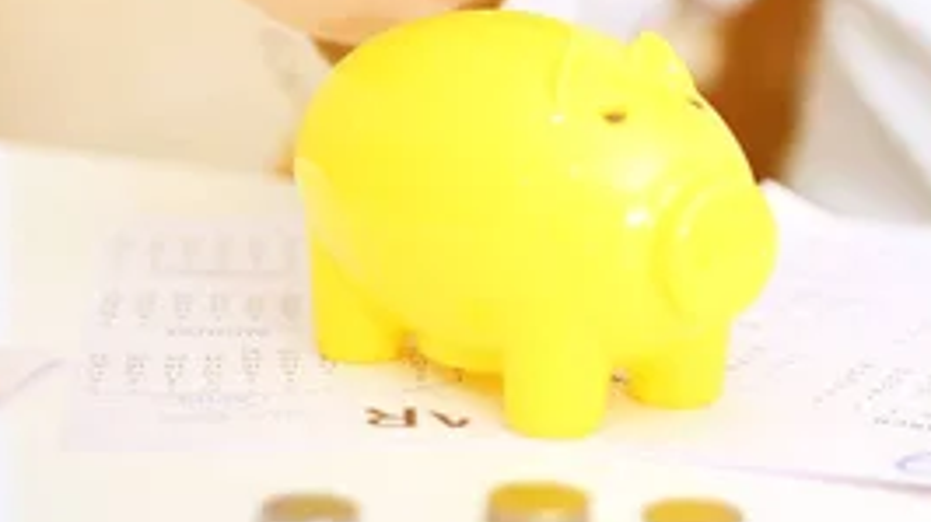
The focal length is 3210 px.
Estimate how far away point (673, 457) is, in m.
0.637
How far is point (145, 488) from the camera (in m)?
0.608
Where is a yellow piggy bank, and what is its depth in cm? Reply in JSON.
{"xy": [530, 215], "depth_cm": 63.7}
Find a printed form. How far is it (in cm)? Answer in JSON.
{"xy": [817, 369], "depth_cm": 69.6}
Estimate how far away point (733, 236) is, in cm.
64.6
